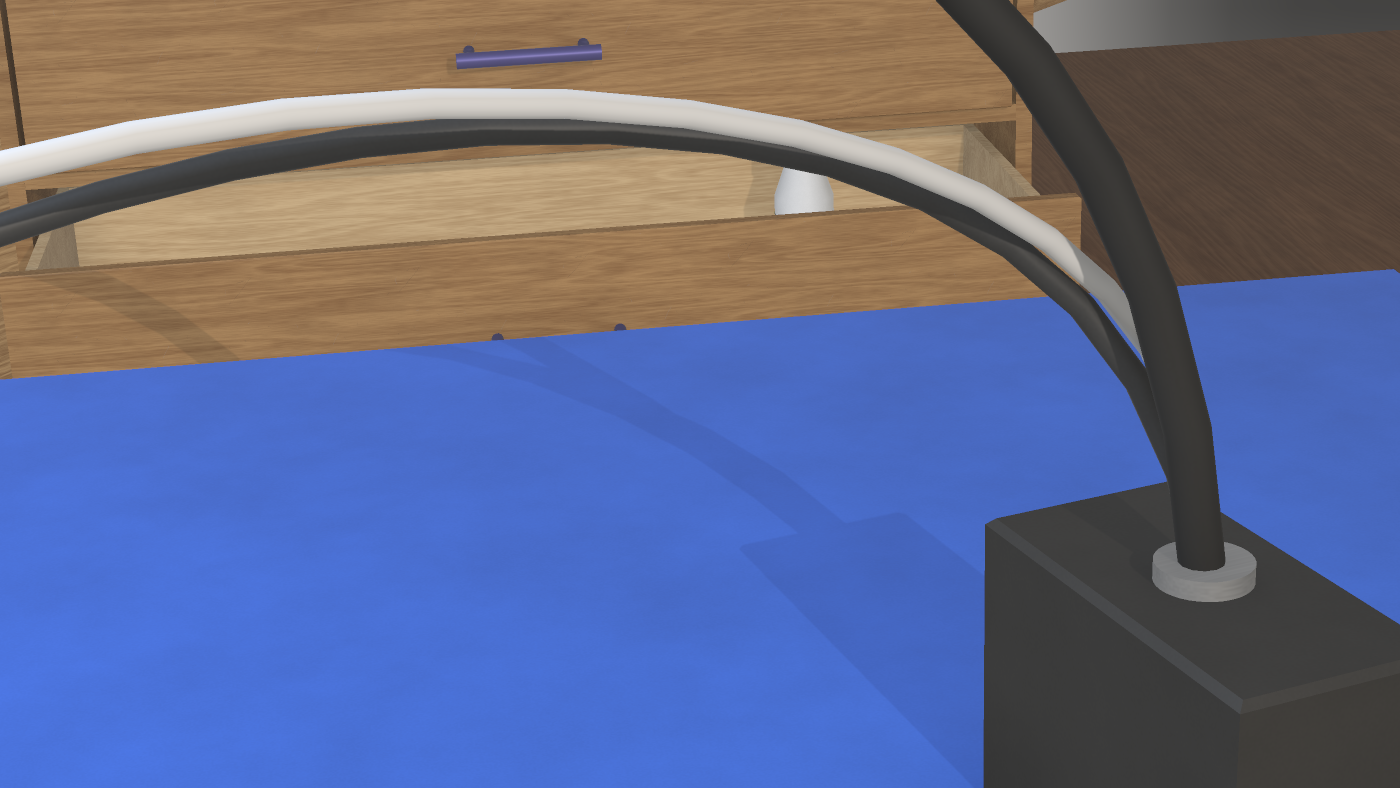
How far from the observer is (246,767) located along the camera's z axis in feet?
2.190

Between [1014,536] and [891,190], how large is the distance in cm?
10.8

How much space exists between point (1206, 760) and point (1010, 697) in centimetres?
8.9

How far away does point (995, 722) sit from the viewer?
24.59 inches

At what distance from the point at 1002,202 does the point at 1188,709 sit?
11.9 centimetres

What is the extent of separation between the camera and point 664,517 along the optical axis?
2.672 feet

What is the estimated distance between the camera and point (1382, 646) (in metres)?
0.538

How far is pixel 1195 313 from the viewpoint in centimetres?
98.5

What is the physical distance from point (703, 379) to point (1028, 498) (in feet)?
0.540

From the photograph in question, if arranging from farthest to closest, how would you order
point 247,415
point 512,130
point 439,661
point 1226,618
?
point 247,415 → point 439,661 → point 1226,618 → point 512,130

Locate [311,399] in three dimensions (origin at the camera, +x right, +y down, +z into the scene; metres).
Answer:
(-0.148, 0.002, 0.930)

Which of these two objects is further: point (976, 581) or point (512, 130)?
point (976, 581)

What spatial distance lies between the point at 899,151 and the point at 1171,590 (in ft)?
0.423

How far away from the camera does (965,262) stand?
1.626 meters

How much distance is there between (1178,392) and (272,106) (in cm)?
22.2

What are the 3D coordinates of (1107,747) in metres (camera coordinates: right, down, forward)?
(0.096, 0.083, 0.572)

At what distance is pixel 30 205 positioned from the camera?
487 millimetres

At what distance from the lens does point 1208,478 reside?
555 mm

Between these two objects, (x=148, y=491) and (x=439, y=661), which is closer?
(x=439, y=661)

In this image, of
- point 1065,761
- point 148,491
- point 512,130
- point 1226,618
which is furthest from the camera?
point 148,491

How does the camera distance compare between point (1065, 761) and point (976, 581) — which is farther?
point (976, 581)

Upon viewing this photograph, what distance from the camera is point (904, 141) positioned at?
6.233ft

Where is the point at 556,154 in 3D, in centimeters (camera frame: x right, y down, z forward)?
(-11.0, -18.4, 186.6)
